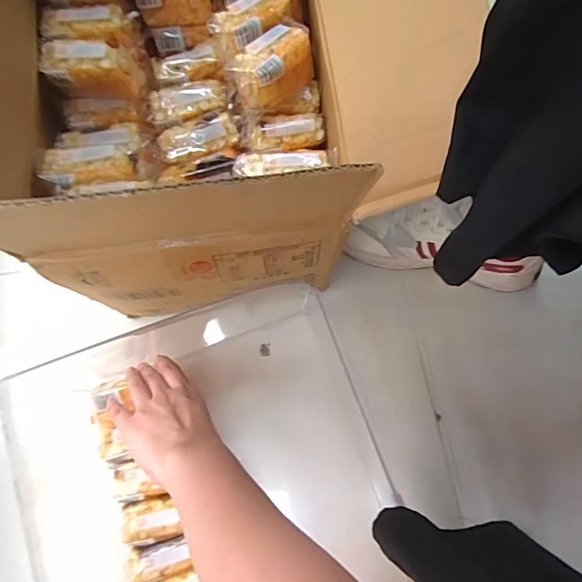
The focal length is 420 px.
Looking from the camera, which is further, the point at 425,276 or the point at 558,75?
the point at 425,276

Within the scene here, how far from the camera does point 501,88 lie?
0.803 feet

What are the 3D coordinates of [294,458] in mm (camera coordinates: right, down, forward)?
(4, 187, 467)

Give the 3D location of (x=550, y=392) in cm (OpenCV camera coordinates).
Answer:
(29.4, 11.5, 47.4)

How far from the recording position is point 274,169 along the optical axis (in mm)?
359

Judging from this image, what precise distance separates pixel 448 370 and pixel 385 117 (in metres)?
0.311

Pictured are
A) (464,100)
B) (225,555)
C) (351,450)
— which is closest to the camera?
(225,555)

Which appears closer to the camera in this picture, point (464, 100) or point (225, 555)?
point (225, 555)

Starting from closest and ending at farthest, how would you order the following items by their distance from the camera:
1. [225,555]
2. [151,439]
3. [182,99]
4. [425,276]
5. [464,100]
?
[225,555] < [464,100] < [151,439] < [182,99] < [425,276]

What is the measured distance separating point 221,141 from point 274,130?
55 millimetres

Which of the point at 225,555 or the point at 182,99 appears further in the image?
the point at 182,99

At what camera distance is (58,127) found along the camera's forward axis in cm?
42.3

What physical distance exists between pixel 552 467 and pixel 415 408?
5.93 inches

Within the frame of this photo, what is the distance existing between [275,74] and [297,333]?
0.902 feet

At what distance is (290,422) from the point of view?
0.479 metres

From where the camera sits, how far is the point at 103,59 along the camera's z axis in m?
0.370

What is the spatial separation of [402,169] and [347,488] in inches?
13.14

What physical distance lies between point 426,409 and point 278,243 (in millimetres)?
292

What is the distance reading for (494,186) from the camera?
10.45 inches

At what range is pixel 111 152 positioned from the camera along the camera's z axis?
1.186 feet

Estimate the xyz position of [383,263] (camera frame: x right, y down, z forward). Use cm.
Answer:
(11.2, -3.4, 50.9)

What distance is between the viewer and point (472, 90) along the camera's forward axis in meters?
0.257

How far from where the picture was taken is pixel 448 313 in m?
0.513
